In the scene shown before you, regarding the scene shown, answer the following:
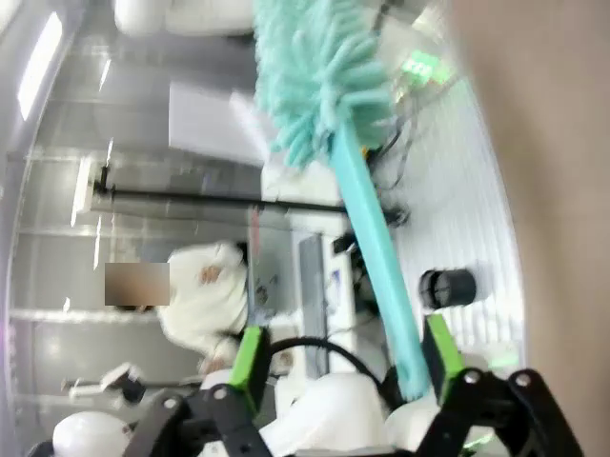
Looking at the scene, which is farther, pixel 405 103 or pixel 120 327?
pixel 120 327

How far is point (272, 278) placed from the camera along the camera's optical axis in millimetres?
1064

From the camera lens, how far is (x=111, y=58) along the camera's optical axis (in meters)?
2.627

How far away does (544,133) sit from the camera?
376 mm

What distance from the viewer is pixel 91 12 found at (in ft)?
8.465

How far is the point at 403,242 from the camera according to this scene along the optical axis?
0.846m

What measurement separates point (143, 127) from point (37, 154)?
96.1cm

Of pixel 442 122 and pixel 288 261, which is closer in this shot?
pixel 442 122

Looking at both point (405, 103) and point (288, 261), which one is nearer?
point (405, 103)

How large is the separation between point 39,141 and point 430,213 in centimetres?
284.3

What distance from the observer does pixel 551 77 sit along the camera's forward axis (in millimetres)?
354

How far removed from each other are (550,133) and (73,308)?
8.377 ft

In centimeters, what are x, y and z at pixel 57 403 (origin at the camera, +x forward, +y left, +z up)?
(165.4, 164.7, -111.3)

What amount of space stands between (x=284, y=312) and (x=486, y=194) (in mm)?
704

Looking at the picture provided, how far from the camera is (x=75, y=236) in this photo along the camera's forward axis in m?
2.084

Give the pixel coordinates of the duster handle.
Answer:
(377,248)

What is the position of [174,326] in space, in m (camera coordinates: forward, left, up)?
(1.497, 0.616, -0.426)

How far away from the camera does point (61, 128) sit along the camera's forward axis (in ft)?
7.291
